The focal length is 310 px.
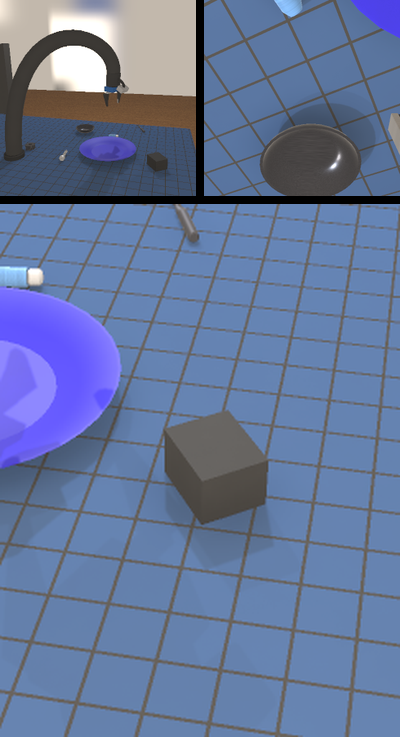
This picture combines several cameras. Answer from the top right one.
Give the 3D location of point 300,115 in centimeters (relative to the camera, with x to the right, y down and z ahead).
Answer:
(-0.2, 1.8, 32.1)

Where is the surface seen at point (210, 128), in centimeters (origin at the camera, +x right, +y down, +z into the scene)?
(-9.9, 3.3, 32.6)

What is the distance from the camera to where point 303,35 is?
27.4 cm

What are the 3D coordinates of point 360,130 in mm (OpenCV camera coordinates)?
(63, 35, 335)

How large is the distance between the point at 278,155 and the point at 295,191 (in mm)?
48

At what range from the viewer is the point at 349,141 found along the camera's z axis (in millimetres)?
307

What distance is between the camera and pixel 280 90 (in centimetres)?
30.4

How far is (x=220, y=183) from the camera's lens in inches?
14.67

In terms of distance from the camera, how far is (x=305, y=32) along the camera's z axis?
273mm

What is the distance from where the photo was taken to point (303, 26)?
270 mm

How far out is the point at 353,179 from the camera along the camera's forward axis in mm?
337

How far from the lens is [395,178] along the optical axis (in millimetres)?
376

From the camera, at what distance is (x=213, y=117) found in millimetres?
319
